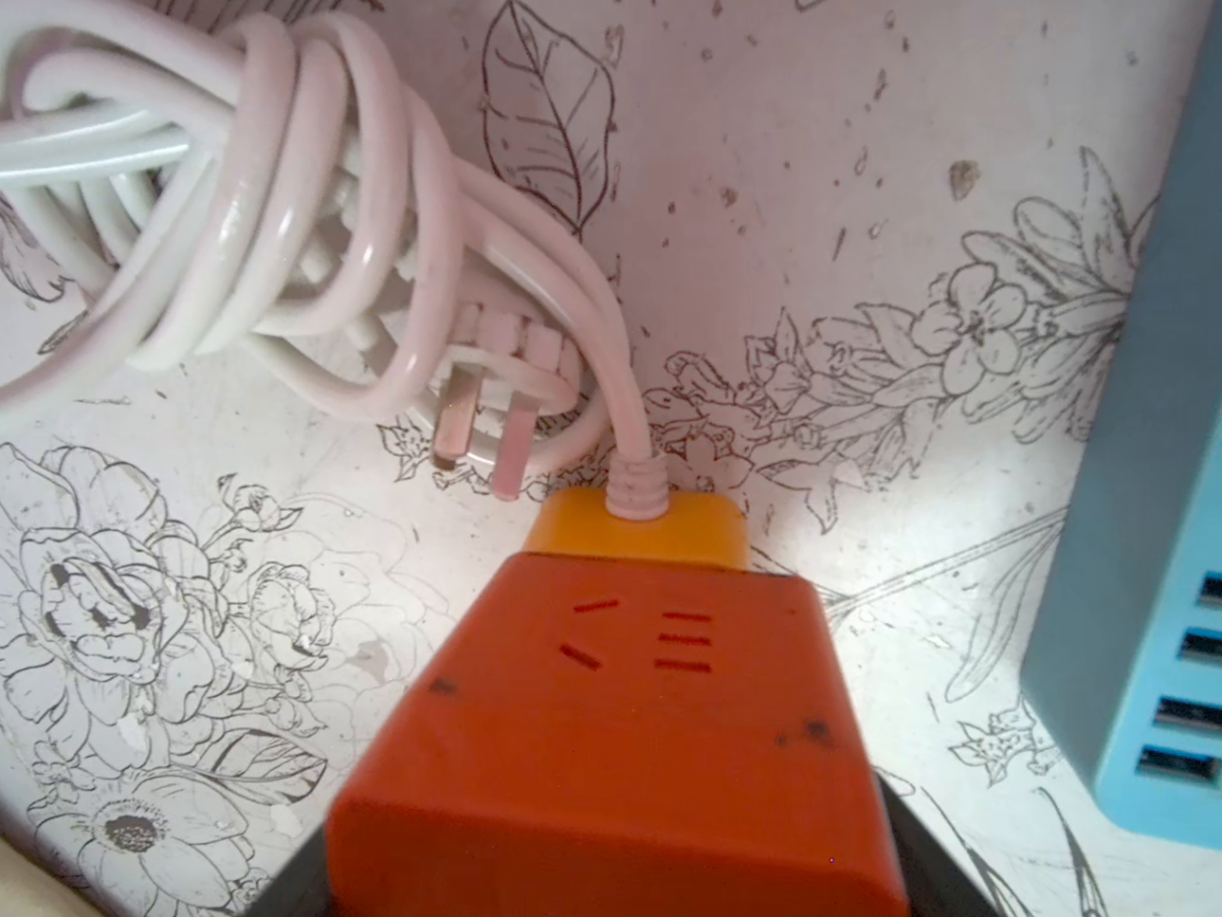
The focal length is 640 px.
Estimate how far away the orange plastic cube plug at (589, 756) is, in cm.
7.3
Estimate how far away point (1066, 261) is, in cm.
12.1
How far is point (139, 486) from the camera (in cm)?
18.2
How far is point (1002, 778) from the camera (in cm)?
15.1
